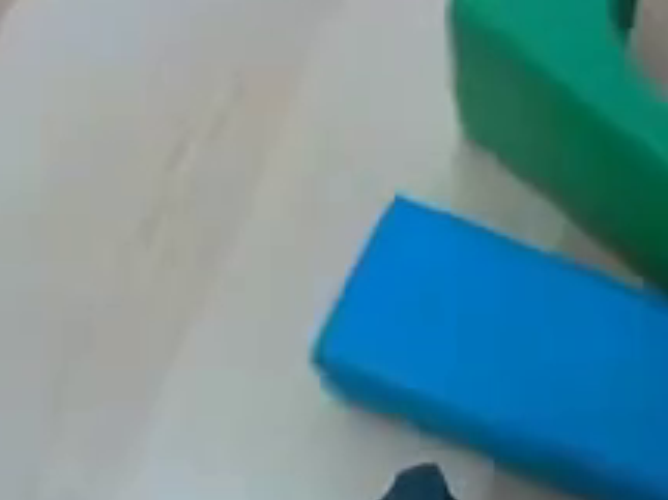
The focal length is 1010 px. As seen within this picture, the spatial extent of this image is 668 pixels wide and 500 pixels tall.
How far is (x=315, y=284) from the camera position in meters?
0.141

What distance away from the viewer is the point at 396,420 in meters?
0.131

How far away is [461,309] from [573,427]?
0.064 feet

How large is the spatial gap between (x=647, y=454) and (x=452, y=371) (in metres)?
0.025

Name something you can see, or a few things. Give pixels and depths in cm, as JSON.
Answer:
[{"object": "blue block", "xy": [635, 439], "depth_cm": 11.0}]

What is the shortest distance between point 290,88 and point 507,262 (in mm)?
49

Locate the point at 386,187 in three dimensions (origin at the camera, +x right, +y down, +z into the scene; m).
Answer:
(0.008, -0.009, 0.146)

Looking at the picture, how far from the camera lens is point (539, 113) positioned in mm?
125

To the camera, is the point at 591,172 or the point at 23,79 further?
the point at 23,79

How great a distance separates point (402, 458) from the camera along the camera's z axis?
12.9 centimetres

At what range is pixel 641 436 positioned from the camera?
110 mm

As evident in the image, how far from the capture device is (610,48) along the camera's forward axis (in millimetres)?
117

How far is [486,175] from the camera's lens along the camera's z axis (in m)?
0.145

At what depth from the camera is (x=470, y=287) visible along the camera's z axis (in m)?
0.121

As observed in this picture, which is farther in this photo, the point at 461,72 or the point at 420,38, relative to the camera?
the point at 420,38

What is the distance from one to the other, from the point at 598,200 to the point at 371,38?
0.046 m

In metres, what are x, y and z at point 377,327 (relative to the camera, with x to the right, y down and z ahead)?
(0.005, 0.009, 0.121)

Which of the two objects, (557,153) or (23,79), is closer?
(557,153)
